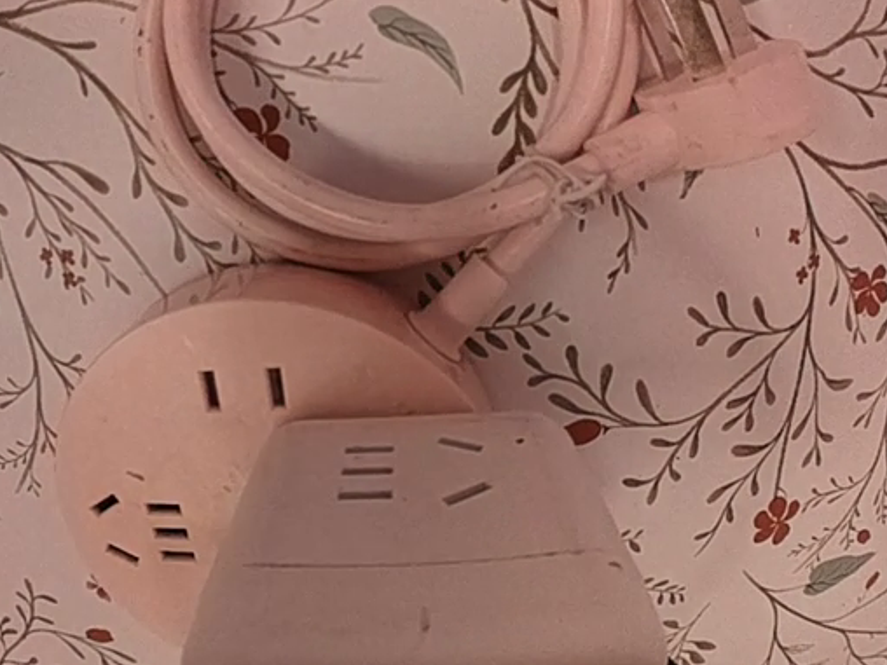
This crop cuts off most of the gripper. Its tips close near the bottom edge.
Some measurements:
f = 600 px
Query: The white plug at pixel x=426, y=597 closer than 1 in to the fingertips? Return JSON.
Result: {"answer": false}
